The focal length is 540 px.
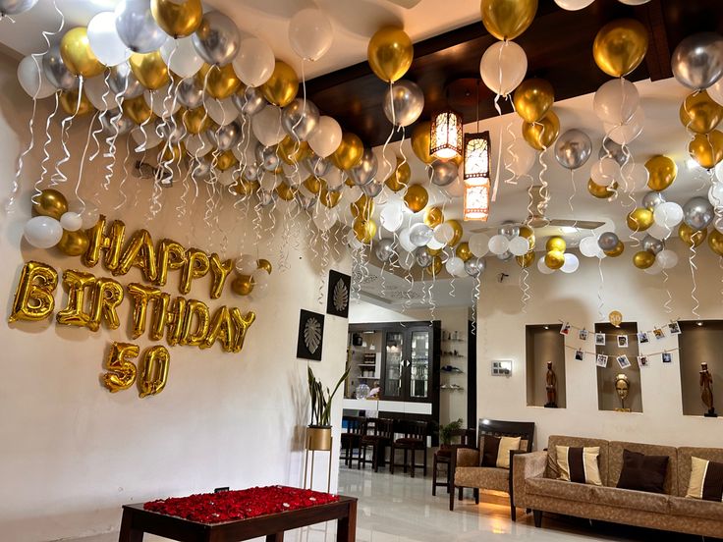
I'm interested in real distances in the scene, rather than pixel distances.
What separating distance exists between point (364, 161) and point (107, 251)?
6.79 feet

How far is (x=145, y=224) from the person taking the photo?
440 centimetres

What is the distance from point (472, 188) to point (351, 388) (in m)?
8.92

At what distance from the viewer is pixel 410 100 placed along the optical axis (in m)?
3.13

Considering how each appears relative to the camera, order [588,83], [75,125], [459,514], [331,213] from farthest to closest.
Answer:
[459,514]
[331,213]
[75,125]
[588,83]

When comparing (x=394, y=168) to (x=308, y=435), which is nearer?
(x=394, y=168)

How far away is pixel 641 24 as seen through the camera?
271 cm

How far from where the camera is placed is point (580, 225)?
5.39 metres

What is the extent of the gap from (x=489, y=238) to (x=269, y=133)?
11.6ft

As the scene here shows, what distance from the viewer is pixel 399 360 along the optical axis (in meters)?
10.8

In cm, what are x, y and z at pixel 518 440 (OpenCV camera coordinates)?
(194, 210, 665)

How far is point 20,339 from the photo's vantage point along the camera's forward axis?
11.6 ft

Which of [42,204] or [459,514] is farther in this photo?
[459,514]

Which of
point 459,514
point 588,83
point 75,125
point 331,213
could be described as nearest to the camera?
point 588,83

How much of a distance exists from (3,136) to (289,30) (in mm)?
2154

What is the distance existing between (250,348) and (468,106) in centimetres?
307

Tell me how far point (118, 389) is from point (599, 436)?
17.8 ft

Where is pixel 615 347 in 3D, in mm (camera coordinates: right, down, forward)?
(3299, 989, 6965)

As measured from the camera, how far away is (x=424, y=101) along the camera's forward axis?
3611 mm

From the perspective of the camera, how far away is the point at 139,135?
3.73m

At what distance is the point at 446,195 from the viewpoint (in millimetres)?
5312

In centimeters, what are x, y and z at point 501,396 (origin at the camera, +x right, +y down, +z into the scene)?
(189, 170, 726)

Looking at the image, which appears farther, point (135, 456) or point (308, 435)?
point (308, 435)
